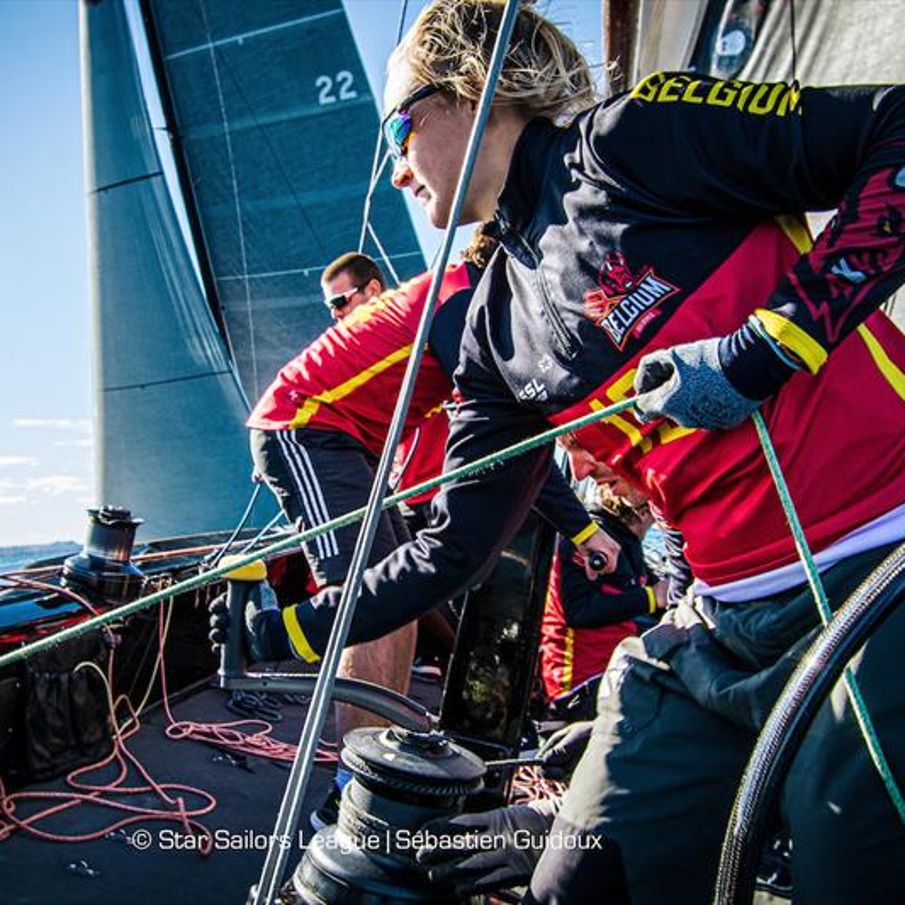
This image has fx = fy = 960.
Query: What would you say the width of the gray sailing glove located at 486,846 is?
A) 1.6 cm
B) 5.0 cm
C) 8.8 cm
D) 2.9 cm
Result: C) 8.8 cm
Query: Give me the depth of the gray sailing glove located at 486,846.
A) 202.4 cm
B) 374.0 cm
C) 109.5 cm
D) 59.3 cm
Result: C) 109.5 cm
